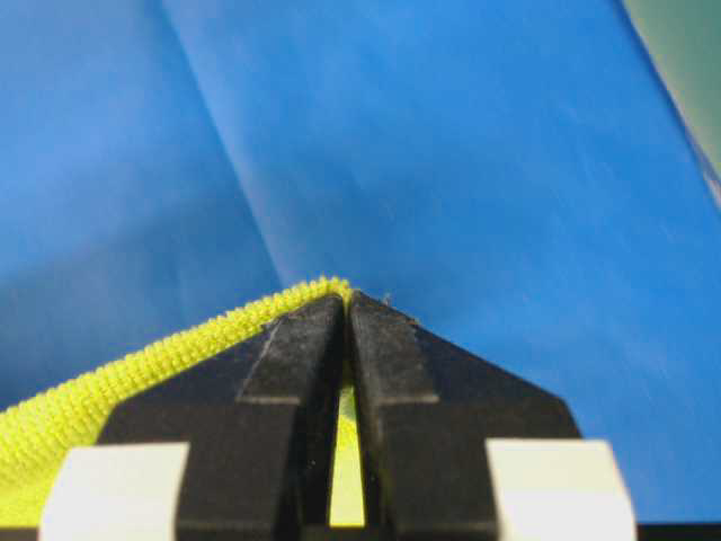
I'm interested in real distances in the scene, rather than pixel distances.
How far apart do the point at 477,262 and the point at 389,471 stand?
20.4 centimetres

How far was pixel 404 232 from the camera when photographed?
278mm

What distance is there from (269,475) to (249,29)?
0.25 meters

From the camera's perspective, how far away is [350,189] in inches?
11.06

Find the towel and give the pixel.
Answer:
(112, 382)

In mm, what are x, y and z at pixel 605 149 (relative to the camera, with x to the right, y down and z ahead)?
(101, -53, 296)

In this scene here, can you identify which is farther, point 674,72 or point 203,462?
point 674,72

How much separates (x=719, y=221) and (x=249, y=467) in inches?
10.61

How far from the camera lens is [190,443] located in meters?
0.08

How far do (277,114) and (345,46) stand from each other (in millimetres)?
42

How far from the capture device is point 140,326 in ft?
0.85

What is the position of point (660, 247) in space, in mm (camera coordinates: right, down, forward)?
(119, -13, 286)

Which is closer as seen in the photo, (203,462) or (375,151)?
(203,462)

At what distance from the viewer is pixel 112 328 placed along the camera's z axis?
25.7 centimetres

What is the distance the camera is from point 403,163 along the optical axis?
0.29 m

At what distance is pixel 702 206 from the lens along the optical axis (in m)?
0.29

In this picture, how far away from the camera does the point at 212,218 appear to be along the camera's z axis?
272mm
